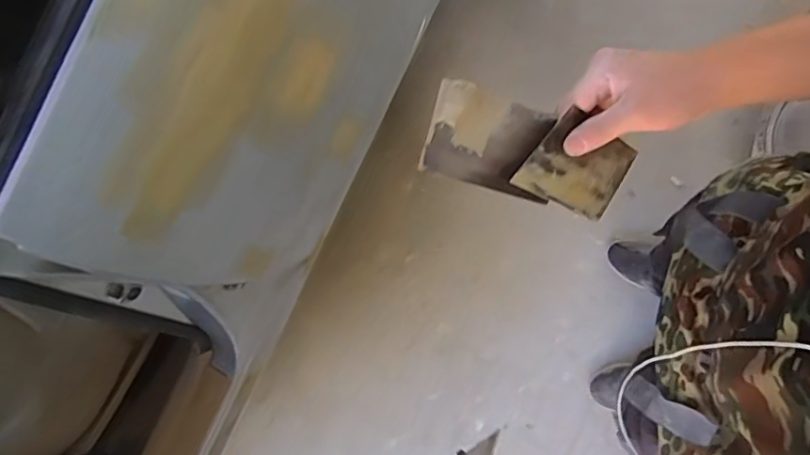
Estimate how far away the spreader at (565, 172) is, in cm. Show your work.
Edge pixels: (595, 111), (544, 199)
Actual size ≈ 8.4 cm
Size in the image = sqrt((595 - 544)^2 + (199 - 111)^2) = 102 px
Focal length ≈ 580 px
Distance = focal length * actual size / size in the image = 580 * 8.4 / 102 = 47.8 cm
